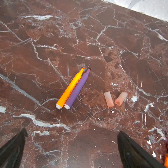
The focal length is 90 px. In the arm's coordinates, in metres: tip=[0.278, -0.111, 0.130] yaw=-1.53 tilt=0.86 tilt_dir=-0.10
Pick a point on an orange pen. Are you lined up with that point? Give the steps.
Orange pen: at (70, 88)
Where the gripper would land if lowered vertically: (60, 130)
Error right in the picture: about 0.019 m
Error up in the picture: about 0.087 m
Picture right, in the arm's axes = (cos(yaw), sin(yaw)) = (cos(-1.53), sin(-1.53)) = (0.041, -0.999)
Picture up, in the arm's axes = (-sin(yaw), cos(yaw)) = (0.999, 0.041)
Move = error right * picture right + error up * picture up = 0.019 * (0.041, -0.999) + 0.087 * (0.999, 0.041) = (0.088, -0.015) m
New position = tip + move = (0.278, -0.111) + (0.088, -0.015) = (0.366, -0.126) m
Distance to move = sqrt(0.088^2 + (-0.015)^2) = 0.089 m
Lined up (within 0.02 m)? 0.089 >= 0.02, so no
